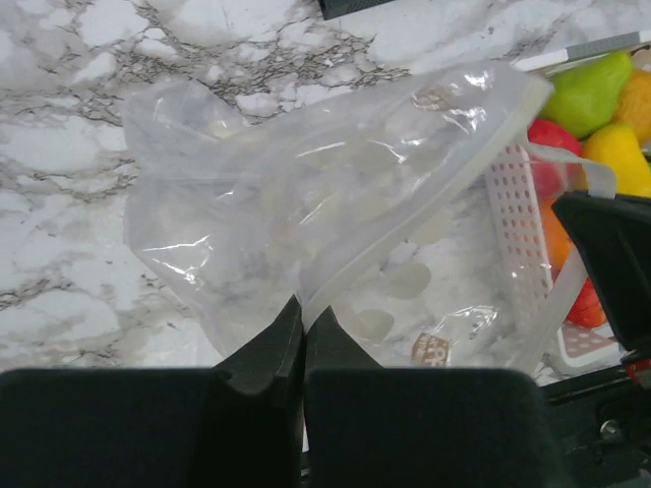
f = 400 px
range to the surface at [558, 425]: 49.2 centimeters
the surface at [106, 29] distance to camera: 35.7 centimeters
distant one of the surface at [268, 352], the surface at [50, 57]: the surface at [50, 57]
